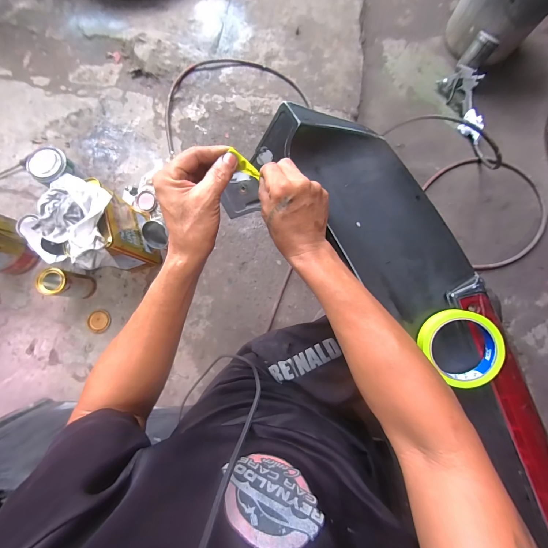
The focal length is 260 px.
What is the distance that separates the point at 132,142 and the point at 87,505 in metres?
0.97

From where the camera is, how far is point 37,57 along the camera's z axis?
0.91 m

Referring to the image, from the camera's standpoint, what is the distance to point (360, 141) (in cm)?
36.5

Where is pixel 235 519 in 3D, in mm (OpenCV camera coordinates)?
(-28, 176, 187)

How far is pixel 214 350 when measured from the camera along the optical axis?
0.79 m

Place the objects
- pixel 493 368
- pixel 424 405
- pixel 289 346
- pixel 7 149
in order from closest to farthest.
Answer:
pixel 424 405 → pixel 493 368 → pixel 289 346 → pixel 7 149

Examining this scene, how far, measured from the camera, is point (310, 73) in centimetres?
91.0

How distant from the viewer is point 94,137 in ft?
2.81

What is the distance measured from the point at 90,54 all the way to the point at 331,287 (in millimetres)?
1229

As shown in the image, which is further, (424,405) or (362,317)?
(362,317)

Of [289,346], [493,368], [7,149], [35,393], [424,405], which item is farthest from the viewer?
[7,149]

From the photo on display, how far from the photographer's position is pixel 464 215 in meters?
0.91

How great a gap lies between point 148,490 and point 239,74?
1.12m

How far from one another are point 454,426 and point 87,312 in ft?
2.95

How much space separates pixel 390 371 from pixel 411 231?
0.20 meters

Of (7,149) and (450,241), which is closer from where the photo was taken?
(450,241)

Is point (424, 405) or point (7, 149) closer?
point (424, 405)

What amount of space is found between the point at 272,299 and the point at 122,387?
1.760ft

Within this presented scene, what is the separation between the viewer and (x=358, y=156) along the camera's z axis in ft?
1.21

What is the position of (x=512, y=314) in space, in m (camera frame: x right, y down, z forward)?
(0.781, 0.134, 0.851)

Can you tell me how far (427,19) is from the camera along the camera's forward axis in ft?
3.35

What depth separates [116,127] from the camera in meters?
0.87

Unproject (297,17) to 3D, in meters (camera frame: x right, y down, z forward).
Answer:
(0.085, -0.938, 0.949)
